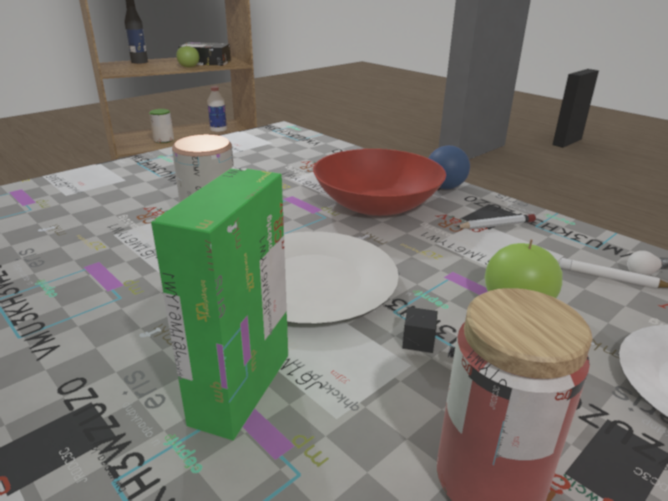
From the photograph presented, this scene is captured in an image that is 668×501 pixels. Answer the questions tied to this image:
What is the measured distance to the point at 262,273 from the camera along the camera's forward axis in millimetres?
387

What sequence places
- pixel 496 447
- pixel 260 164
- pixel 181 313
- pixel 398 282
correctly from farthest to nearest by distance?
1. pixel 260 164
2. pixel 398 282
3. pixel 181 313
4. pixel 496 447

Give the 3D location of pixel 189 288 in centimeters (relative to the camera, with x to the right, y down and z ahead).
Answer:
(-9.1, 2.4, 33.2)

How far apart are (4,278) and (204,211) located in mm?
384

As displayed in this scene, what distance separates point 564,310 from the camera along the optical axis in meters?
0.306

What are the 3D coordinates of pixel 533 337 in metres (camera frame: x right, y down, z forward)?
(0.108, 0.047, 0.283)

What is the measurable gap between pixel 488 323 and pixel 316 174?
48.7 cm

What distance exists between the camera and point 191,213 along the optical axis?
32.6 cm

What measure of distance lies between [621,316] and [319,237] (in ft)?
1.123

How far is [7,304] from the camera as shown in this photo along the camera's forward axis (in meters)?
0.539

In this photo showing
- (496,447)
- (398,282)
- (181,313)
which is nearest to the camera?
(496,447)

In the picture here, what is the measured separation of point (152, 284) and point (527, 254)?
0.394 meters

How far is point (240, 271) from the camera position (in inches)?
13.88

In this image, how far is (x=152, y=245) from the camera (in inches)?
25.59

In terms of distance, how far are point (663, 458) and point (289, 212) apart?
51.2cm

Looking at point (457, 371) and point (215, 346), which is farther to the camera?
point (215, 346)

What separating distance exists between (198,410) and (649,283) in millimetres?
494

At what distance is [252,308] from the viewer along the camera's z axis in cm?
38.1

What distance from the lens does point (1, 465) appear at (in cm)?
37.0

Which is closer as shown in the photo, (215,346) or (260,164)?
(215,346)

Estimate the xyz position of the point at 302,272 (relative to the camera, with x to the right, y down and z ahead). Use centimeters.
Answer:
(-3.5, 2.5, 59.3)

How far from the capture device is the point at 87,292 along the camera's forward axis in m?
0.559

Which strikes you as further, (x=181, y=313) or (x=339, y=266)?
(x=339, y=266)
